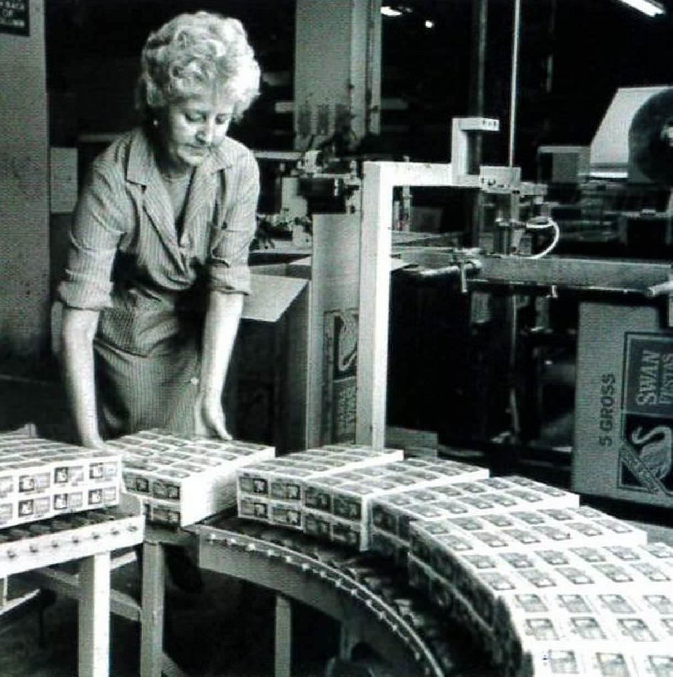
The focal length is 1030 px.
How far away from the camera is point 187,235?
101 inches

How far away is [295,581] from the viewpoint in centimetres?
202

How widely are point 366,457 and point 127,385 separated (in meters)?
0.77

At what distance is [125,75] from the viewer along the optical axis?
1075cm

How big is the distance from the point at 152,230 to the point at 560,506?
118 centimetres

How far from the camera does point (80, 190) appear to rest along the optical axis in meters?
2.49

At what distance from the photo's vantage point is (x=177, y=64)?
2242 mm

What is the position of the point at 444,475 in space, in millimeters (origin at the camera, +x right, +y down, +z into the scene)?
(229, 289, 2188)

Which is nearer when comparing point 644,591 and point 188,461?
point 644,591

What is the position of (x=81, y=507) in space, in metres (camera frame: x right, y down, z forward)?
(-0.50, 0.33, 2.04)

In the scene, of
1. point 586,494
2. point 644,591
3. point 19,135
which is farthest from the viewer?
point 19,135

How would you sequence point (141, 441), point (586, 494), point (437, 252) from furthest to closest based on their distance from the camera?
point (586, 494) > point (437, 252) > point (141, 441)

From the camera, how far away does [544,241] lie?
173 inches

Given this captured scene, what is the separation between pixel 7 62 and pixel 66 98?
2.59 m

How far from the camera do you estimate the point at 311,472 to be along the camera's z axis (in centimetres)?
216

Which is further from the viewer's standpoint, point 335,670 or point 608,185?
point 608,185

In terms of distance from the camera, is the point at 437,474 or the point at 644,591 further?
the point at 437,474

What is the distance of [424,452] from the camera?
13.3 feet

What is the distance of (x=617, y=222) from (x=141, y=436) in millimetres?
2288

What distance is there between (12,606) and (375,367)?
3.94ft

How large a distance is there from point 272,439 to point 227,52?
2.20m

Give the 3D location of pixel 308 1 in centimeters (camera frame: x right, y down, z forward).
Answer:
(-19, -230, 705)

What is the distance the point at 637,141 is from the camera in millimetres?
3625
